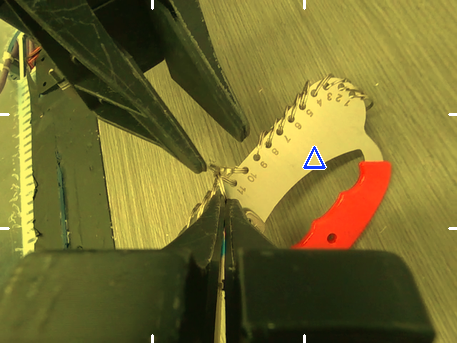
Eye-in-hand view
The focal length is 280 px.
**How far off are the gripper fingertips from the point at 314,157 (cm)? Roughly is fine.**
6

